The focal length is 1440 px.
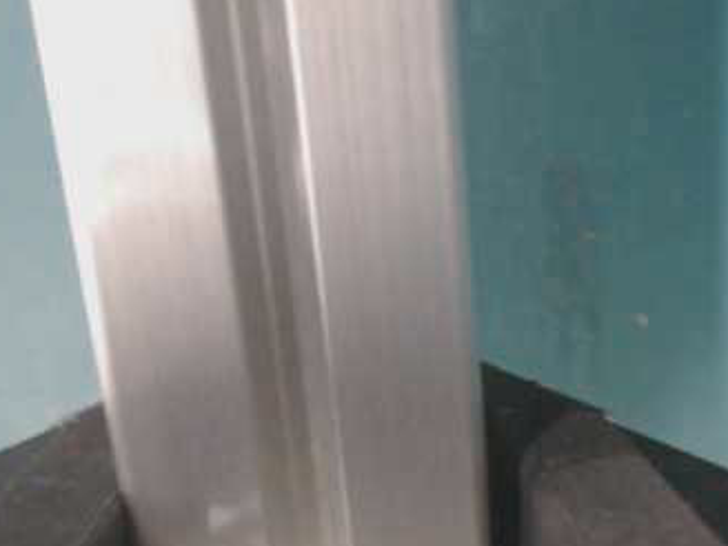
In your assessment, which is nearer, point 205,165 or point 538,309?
point 205,165

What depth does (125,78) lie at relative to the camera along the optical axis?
0.343 feet

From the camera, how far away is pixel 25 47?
22.8 centimetres

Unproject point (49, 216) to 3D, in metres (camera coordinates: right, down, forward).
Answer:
(-0.052, -0.009, 0.239)

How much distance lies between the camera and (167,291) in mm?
108

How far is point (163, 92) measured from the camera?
0.343 feet

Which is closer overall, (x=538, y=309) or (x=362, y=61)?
(x=362, y=61)

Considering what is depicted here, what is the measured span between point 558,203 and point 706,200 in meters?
0.024

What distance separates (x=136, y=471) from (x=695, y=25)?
0.471ft

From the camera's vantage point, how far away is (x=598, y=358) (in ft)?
0.811

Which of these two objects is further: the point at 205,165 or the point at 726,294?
the point at 726,294

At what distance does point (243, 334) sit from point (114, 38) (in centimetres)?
2.4

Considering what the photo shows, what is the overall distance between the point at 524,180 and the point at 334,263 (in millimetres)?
130

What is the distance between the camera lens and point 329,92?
10.7 cm

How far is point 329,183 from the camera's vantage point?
0.108 metres

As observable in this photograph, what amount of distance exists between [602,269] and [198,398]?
0.142 metres

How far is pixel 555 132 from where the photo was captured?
232 millimetres

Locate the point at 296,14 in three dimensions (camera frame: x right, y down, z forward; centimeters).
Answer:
(-0.5, -1.9, 10.5)

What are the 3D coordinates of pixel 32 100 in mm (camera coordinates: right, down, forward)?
(-53, -28, 232)

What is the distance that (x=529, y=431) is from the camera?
0.120 m

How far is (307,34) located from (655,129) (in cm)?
13.7
